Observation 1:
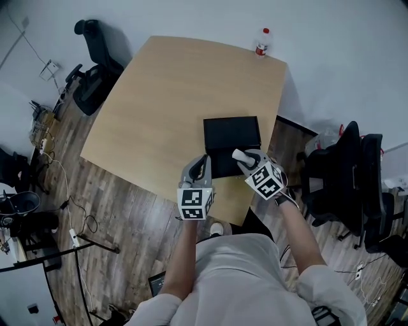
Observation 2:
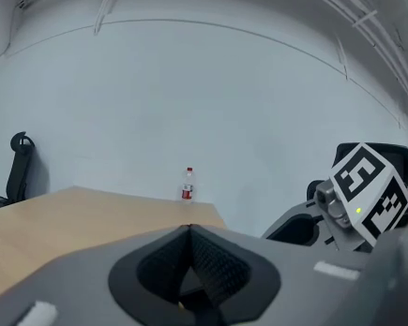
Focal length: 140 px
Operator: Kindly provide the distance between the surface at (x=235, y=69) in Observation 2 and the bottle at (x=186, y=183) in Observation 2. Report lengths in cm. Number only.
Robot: 89.2
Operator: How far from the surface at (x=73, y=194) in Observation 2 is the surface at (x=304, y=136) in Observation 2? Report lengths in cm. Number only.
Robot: 172.1
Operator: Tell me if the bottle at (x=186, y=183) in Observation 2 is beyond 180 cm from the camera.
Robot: Nope.
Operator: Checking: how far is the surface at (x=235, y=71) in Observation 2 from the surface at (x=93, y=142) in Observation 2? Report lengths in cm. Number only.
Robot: 113.3
